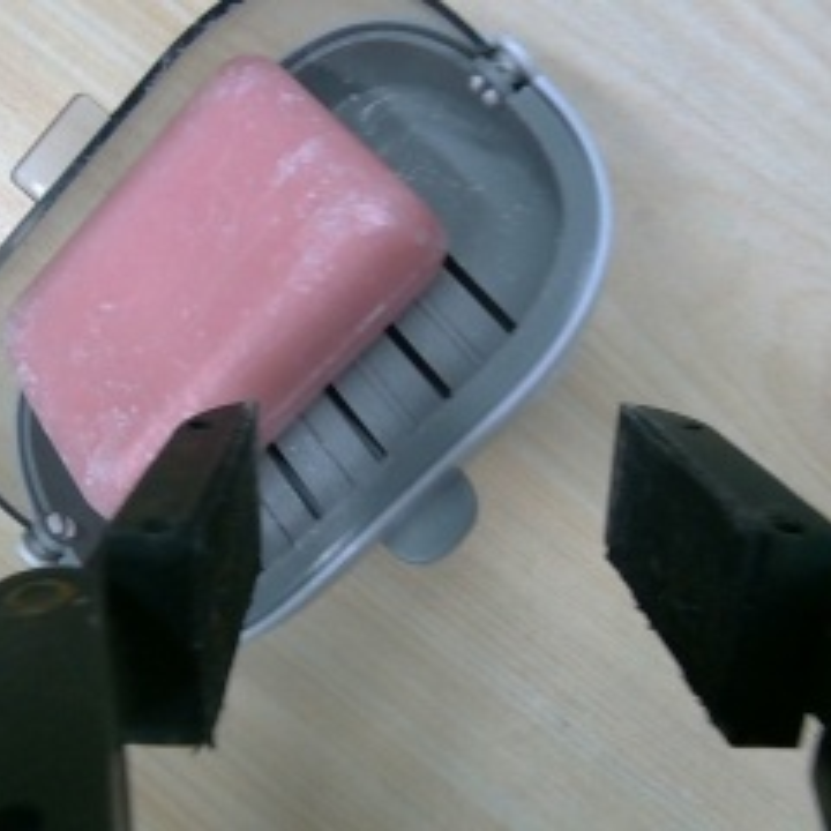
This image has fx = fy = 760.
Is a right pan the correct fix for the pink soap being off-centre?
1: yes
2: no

2

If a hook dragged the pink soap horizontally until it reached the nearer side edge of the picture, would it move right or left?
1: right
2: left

2

